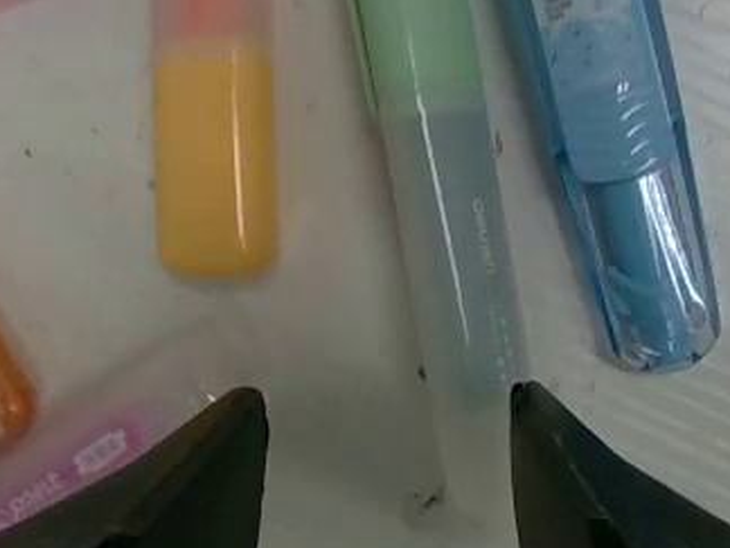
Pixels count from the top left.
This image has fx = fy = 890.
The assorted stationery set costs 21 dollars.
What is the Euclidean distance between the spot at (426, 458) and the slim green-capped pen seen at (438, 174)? about 2.2 in
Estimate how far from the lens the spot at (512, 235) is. about 6.8 in
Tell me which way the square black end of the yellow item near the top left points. The lower end of that item is rounded and yellow-orange, not square and black.
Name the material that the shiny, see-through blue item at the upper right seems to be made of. Clear plastic
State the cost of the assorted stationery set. 21 dollars
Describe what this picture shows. Several colourful, stationery-like plastic items lie on a whitish surface with a few dark specks, and two dark gripper fingers reach in from the bottom.
